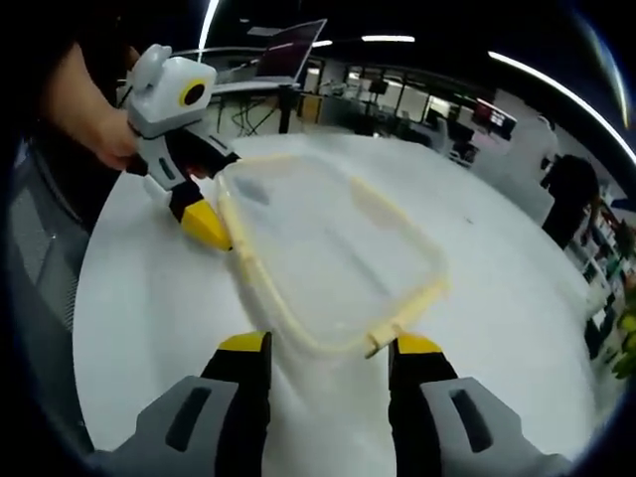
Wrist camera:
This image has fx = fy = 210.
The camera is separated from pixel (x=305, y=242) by 0.189 meters.
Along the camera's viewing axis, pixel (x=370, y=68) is 4.083 meters out.
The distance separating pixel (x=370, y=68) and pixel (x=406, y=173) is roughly 5.815 meters.
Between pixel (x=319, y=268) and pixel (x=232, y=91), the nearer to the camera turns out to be pixel (x=319, y=268).
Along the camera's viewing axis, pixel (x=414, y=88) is 3.814 meters out.
